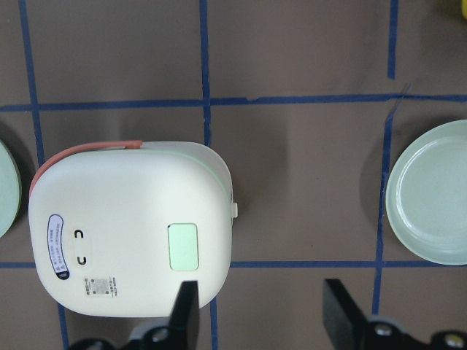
Q1. Width of the button at (x=182, y=233) greater than 50 millimeters? Reply YES or NO.
A1. NO

Q2. What is the maximum extent of the button at (x=182, y=233), in millimetres?
A2. 45 millimeters

Q3. What depth does the camera see the button at (x=182, y=233) at, in millimetres?
A3. 297 millimeters

